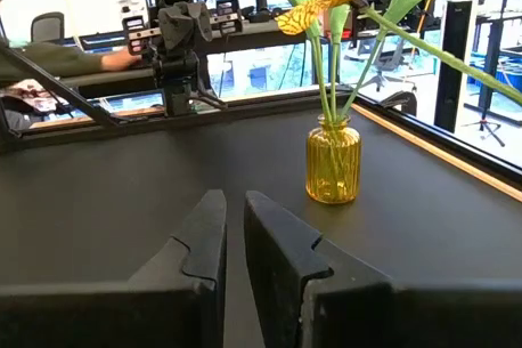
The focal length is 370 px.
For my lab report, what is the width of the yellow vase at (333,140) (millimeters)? 57 mm.
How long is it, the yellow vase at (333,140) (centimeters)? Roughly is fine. 9 cm.
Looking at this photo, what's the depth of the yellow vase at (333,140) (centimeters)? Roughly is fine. 40 cm.
